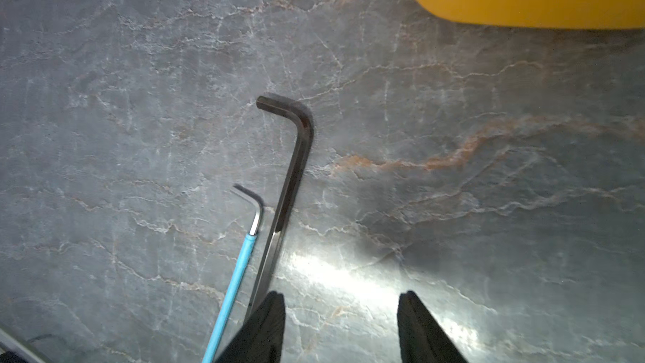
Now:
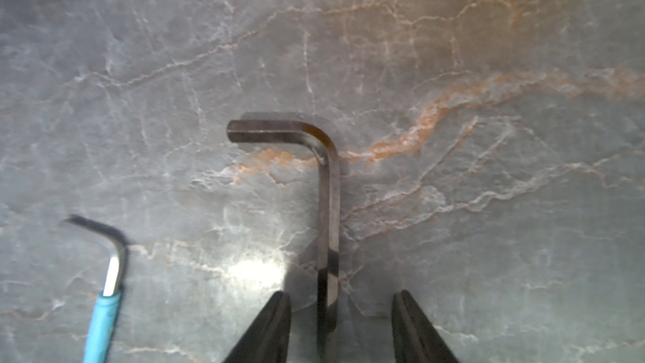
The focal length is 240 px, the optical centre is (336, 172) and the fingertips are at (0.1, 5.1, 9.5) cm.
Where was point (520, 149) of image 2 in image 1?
[544, 172]
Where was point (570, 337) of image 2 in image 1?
[580, 328]
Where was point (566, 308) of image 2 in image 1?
[578, 303]
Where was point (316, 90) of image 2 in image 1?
[391, 119]
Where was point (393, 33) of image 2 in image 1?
[448, 84]
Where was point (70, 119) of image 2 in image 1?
[242, 128]
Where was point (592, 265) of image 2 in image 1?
[605, 272]
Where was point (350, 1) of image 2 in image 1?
[420, 62]
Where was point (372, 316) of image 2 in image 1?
[416, 279]
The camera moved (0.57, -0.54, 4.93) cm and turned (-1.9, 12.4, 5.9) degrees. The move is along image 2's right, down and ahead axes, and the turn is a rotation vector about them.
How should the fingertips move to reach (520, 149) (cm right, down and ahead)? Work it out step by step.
Same point in image 1: (544, 172)
Lens distortion: small
Corrected for the turn = (544, 172) rotated by (1.9, -12.4, -5.9) degrees = (465, 149)
Parallax in x = 465 - 520 = -55 px
Pixels from centre = 465 - 336 = 129 px
Depth = (focal length * move right - pixels from centre * move ahead) / parallax = (240 * 0.57 - 129 * 4.93) / (-55) = (136.8 - 635.97) / (-55) = -499.17 / (-55) = 9.1 cm
Right of the camera = (x - centre x) * depth / focal length = (520 - 336) * 9.1 / 240 = 7.0 cm
Down from the camera = (y - centre y) * depth / focal length = (149 - 172) * 9.1 / 240 = -0.9 cm
From the fingertips = (right, down, depth) - fingertips = (7.0, -0.9, 9.1) - (0.1, 5.1, 9.5) = (6.9, -6.0, -0.4) cm
Between the fingers? no
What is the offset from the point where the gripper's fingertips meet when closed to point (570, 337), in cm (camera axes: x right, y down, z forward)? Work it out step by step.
Same point in image 1: (580, 328)
Lens distortion: small
Corrected for the turn = (580, 328) rotated by (1.9, -12.4, -5.9) degrees = (500, 274)
Parallax in x = 500 - 570 = -70 px
Pixels from centre = 500 - 336 = 164 px
Depth = (focal length * move right - pixels from centre * move ahead) / parallax = (240 * 0.57 - 164 * 4.93) / (-70) = (136.8 - 808.52) / (-70) = -671.72 / (-70) = 9.6 cm
Right of the camera ~ 9.4 cm
Down from the camera ~ 6.2 cm
From the fingertips = (right, down, depth) - fingertips = (9.4, 6.2, 9.6) - (0.1, 5.1, 9.5) = (9.3, 1.1, 0.1) cm
Between the fingers? no
